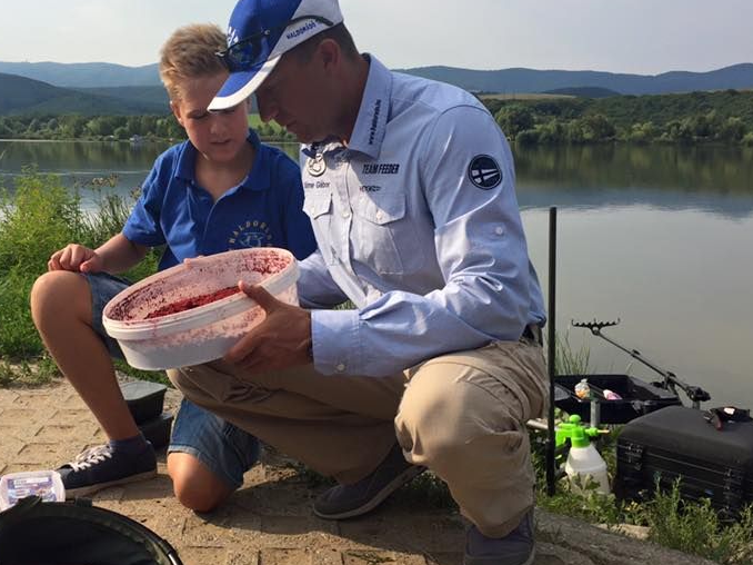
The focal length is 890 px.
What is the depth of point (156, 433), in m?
3.32
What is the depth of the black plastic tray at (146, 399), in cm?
333.8
